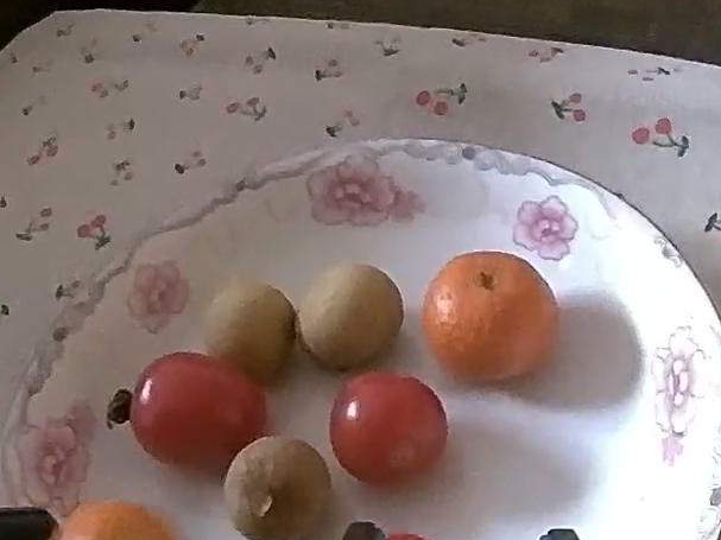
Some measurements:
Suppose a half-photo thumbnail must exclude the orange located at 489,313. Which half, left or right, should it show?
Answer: left
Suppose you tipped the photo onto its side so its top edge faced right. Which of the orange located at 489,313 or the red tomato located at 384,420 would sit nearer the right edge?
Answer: the orange
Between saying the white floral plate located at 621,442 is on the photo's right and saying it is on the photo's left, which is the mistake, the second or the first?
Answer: the second
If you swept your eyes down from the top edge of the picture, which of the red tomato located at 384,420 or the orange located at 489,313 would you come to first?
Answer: the orange
